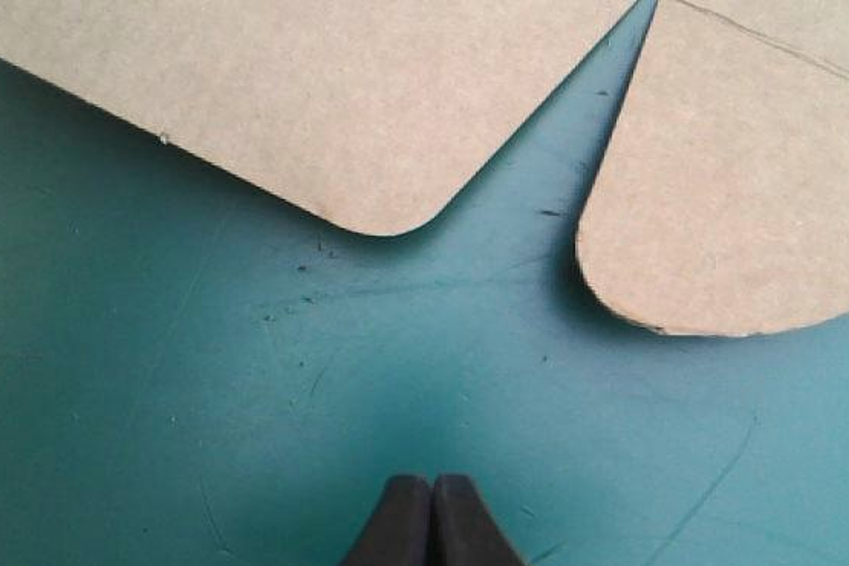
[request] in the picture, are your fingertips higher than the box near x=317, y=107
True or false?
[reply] False.
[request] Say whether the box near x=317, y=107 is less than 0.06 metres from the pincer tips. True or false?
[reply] False.
